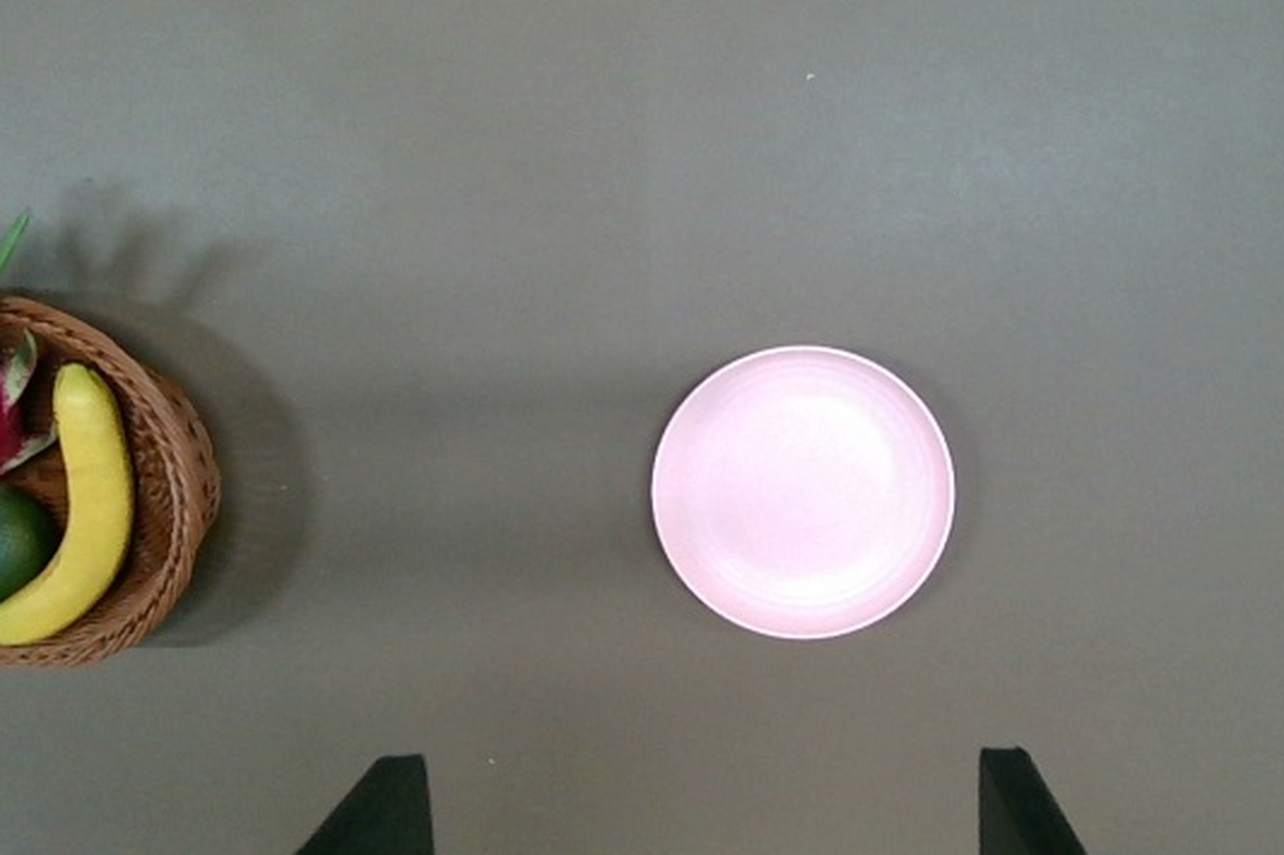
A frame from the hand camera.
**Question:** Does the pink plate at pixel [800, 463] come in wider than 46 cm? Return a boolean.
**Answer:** False

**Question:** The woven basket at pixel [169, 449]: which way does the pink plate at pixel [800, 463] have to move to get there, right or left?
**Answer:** Left.

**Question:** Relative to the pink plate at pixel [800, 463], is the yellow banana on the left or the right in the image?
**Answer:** Left.

